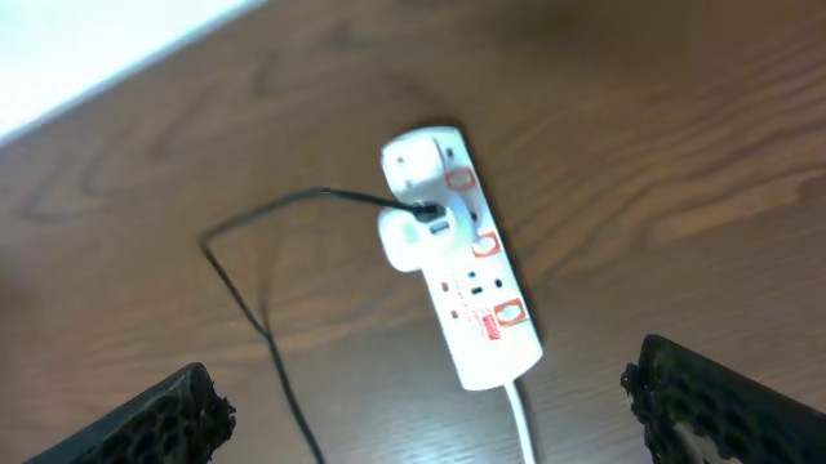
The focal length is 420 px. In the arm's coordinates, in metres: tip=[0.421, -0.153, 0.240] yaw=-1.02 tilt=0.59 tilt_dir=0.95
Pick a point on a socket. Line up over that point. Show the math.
Socket: at (467, 290)
Spot straight below the gripper: (488, 309)
Gap right in the image ≈ -0.016 m
Gap up in the image ≈ 0.014 m
Image right, in the arm's axes = (cos(yaw), sin(yaw)) = (cos(-1.02), sin(-1.02)) = (0.523, -0.852)
Image up, in the arm's axes = (-sin(yaw), cos(yaw)) = (0.852, 0.523)
Move = gap right × image right + gap up × image up = -0.016 × (0.523, -0.852) + 0.014 × (0.852, 0.523) = (0.004, 0.021) m
New position = tip + move = (0.421, -0.153) + (0.004, 0.021) = (0.425, -0.132) m
Distance to move = √(0.004² + 0.021²) = 0.021 m
Lined up already (within 0.02 m)? 0.021 ≥ 0.02, so no
